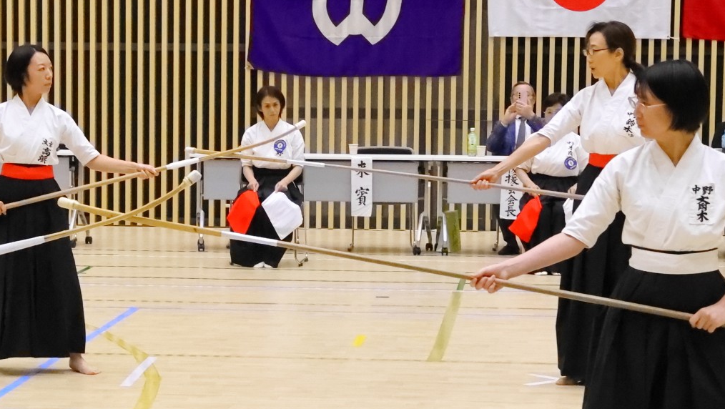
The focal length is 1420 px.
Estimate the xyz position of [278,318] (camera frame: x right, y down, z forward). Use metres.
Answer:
(-0.54, 0.73, 9.07)

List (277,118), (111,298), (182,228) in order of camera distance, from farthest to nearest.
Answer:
(277,118)
(111,298)
(182,228)

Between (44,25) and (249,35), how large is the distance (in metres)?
2.17

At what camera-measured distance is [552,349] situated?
317 inches

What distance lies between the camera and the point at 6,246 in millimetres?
4594

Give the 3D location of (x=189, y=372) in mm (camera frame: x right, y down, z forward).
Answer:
(-869, 844, 7098)

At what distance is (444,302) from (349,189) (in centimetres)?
312

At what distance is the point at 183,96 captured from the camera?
14.9 metres

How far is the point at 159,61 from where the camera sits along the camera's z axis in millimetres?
14871

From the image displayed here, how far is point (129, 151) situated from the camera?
14.8 m

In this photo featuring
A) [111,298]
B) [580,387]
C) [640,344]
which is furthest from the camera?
[111,298]

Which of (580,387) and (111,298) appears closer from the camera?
(580,387)

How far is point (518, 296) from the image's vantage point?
10.4m

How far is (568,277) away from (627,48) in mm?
1083

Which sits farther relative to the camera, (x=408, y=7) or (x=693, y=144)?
(x=408, y=7)

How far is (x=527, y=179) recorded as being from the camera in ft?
39.3

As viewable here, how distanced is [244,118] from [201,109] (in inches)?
18.0

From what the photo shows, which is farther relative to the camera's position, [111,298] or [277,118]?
[277,118]

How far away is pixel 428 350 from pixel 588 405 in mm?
3870

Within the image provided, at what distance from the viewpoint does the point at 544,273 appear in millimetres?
11597

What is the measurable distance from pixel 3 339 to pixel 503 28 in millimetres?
8347

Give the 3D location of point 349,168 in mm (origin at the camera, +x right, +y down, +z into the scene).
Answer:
(-71, -192, 7590)

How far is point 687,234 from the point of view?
4.01 m
